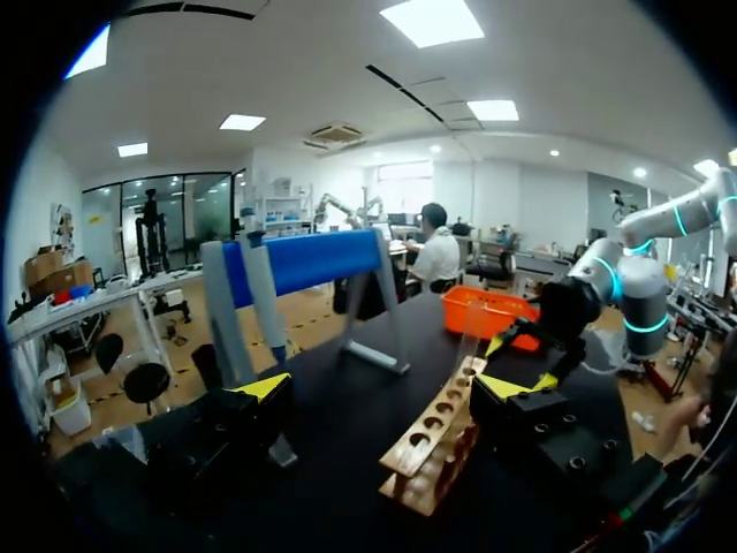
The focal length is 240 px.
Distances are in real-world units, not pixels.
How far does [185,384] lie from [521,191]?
590.2 cm

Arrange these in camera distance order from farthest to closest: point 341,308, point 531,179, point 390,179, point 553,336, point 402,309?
point 390,179
point 531,179
point 341,308
point 402,309
point 553,336

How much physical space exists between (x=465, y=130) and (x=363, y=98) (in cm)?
178.8

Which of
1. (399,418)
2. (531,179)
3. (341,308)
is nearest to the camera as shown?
(399,418)

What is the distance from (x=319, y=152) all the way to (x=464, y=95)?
3.617m

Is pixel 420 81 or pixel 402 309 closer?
pixel 402 309

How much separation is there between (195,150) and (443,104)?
14.521ft

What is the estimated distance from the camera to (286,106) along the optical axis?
2.404m

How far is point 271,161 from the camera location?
13.291ft

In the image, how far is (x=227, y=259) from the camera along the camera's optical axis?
0.700ft

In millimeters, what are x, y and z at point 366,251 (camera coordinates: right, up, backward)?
(-22, 60, -392)

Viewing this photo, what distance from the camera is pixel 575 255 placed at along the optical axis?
11.171 feet

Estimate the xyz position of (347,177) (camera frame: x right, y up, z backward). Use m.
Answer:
(-0.827, 2.743, -5.594)

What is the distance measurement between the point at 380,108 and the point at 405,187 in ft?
10.120

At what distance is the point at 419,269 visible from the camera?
75.76 inches

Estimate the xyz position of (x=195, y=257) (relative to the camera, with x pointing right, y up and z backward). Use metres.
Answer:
(-4.156, 0.701, -4.305)

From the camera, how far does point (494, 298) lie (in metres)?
0.674

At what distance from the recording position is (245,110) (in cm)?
223.4

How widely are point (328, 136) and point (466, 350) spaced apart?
181.12 inches

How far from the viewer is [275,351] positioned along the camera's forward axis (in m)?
0.230

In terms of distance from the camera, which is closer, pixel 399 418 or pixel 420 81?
pixel 399 418

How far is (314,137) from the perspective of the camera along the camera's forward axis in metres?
3.797

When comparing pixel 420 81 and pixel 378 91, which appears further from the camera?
pixel 378 91
